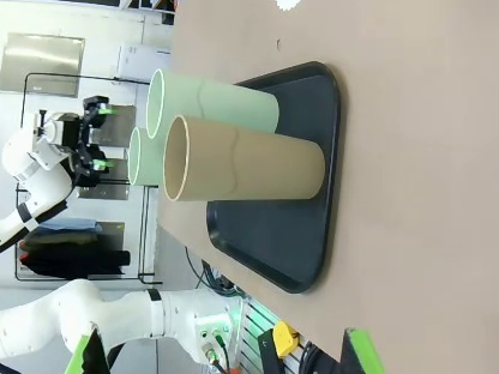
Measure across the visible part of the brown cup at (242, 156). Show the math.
Actual size ≈ 7.1 cm
Opposite edges: (242, 128), (242, 199)
Size in pixels = 199 − 128 = 71 px
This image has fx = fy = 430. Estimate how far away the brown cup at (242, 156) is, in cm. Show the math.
Depth = focal length × actual size / size in pixels = 430 × 7.1 / 71 = 43.0 cm
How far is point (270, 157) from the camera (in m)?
0.42
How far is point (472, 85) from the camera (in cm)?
27.5
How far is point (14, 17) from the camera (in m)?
3.69
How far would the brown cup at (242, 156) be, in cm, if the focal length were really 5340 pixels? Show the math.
Depth = focal length × actual size / size in pixels = 5340 × 7.1 / 71 = 534.0 cm
